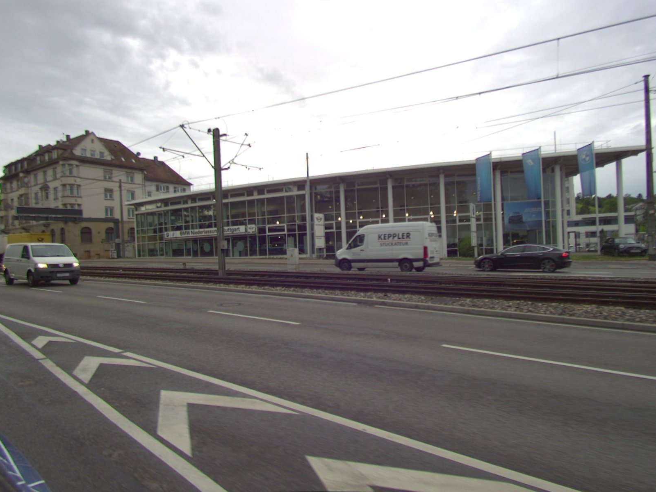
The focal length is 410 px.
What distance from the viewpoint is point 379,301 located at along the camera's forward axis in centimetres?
1096

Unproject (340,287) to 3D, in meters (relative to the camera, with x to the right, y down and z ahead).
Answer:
(0.43, 1.36, 13.92)

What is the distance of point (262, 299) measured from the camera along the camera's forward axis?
12.4 metres

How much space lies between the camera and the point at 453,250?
65.9 feet

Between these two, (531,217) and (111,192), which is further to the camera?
(111,192)

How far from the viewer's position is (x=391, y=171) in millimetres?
40605

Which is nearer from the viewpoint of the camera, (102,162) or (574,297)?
(574,297)

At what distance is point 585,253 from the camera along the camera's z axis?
19.1m

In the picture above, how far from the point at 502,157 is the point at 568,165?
8.25 metres

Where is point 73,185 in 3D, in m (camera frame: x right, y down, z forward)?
(-42.27, -9.83, 67.90)

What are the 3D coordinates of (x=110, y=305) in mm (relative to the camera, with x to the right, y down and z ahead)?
(-6004, 1598, 11307)

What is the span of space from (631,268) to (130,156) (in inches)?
3166

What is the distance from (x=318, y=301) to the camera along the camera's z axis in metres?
11.8

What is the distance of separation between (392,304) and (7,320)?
8922 mm

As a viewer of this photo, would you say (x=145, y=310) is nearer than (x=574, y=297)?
Yes

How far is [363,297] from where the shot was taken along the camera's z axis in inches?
459

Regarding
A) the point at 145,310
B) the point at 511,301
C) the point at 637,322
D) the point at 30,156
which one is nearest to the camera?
the point at 637,322

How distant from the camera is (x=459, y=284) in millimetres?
14540

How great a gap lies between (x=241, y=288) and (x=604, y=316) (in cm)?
1092

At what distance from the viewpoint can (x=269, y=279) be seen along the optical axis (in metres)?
17.9

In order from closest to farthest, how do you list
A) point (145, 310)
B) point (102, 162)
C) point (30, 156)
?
point (145, 310) < point (102, 162) < point (30, 156)

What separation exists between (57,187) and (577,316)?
3162 inches

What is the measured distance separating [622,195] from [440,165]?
53.3 feet
